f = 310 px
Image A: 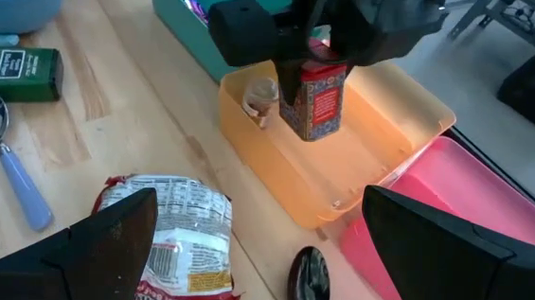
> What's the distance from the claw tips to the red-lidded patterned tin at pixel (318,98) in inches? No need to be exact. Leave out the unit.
8
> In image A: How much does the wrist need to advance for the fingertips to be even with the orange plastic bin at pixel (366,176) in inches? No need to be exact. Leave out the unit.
10
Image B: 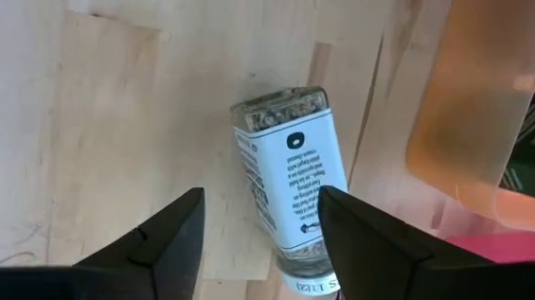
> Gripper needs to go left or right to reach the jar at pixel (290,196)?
right
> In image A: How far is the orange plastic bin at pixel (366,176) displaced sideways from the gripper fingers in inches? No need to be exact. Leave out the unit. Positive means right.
6
